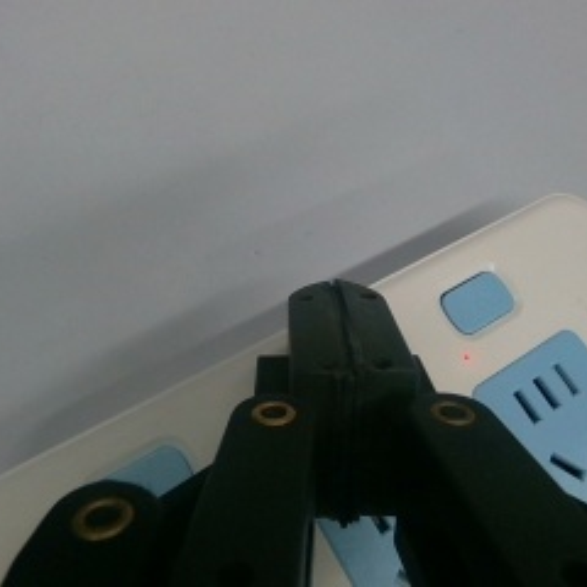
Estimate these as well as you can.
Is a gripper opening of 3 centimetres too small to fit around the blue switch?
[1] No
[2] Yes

[1]

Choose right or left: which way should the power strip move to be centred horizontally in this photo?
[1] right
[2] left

[2]

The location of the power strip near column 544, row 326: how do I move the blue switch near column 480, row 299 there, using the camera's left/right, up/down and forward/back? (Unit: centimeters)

right by 1.5 centimetres, down by 0.6 centimetres, back by 0.0 centimetres

